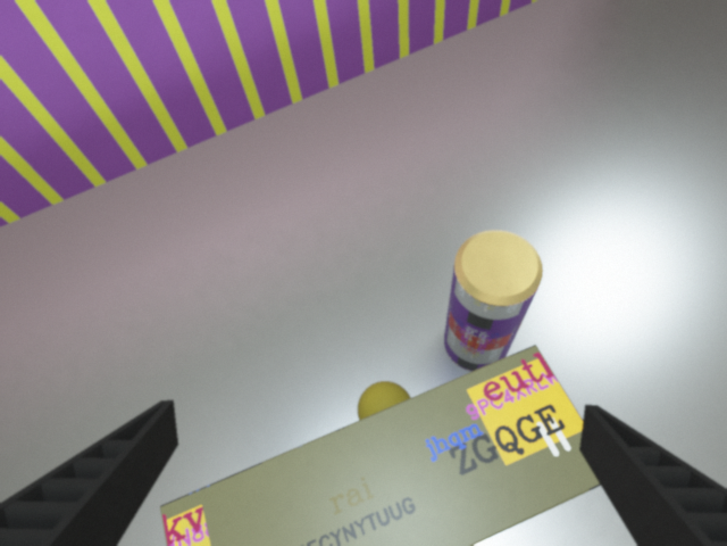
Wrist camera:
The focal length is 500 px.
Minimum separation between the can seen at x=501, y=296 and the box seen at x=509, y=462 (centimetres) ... 3.3 centimetres
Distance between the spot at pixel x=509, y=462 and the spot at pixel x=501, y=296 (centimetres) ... 9.7 centimetres
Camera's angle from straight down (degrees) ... 29 degrees
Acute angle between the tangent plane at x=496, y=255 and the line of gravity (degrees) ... 90 degrees
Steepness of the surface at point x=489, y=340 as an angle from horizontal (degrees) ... 90 degrees
